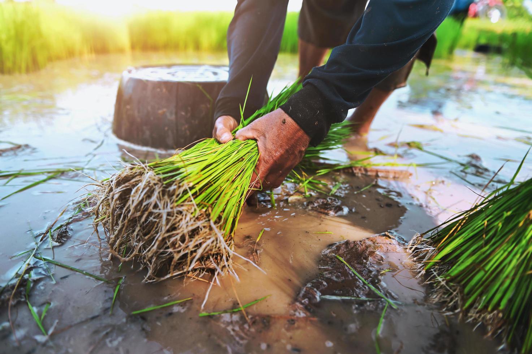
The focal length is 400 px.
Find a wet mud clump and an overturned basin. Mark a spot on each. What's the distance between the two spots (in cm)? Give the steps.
Wet mud clump: pixel (345, 278), depth ~ 54.8 cm
Overturned basin: pixel (167, 104), depth ~ 90.9 cm
Difference in the image plane ~ 44.9 cm
Depth difference = 90.9 - 54.8 = 36.1 cm
Distance = sqrt(difference in the image plane**2 + depth difference**2) = sqrt(44.9**2 + 36.1**2) = 57.6 cm
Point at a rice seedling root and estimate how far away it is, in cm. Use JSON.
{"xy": [158, 225], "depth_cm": 51.4}
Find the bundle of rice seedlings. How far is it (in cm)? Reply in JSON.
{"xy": [185, 203], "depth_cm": 51.2}
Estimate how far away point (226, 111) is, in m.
0.71
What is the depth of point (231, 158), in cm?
58.6
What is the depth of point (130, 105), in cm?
94.8
